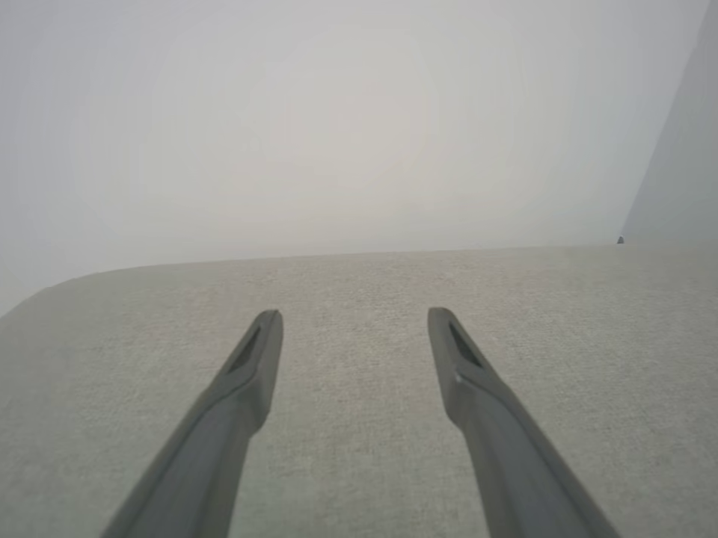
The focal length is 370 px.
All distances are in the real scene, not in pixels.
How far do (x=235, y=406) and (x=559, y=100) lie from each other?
634mm

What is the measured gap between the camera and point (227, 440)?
2.69 inches

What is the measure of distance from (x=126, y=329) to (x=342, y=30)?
43.0 centimetres

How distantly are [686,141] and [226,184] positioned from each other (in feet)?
2.387

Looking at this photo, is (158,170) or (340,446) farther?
(158,170)

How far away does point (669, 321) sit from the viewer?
288mm

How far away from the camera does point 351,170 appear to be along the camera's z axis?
565 mm

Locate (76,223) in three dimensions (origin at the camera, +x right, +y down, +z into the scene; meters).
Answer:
(-0.448, -0.072, 0.569)

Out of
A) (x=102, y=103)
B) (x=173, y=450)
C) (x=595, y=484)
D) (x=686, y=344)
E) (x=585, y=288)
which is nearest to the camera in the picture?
(x=173, y=450)

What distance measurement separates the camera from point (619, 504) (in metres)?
0.177

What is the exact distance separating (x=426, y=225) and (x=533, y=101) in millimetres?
247

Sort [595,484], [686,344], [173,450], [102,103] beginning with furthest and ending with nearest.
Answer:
1. [102,103]
2. [686,344]
3. [595,484]
4. [173,450]

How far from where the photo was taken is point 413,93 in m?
0.512

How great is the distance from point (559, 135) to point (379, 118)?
0.951 feet

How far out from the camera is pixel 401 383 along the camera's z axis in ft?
0.793

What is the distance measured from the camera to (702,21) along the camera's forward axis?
0.485 metres

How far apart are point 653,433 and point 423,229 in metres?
0.457

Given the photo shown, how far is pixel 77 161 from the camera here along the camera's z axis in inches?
20.44

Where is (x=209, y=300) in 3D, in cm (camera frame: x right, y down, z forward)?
(-13.9, 2.9, 34.0)

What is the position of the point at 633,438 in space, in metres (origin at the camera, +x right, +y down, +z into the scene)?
(0.156, 0.097, 0.204)

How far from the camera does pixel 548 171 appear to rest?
1.954 ft

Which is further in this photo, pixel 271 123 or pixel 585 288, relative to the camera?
pixel 271 123

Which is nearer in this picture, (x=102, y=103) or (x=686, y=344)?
(x=686, y=344)
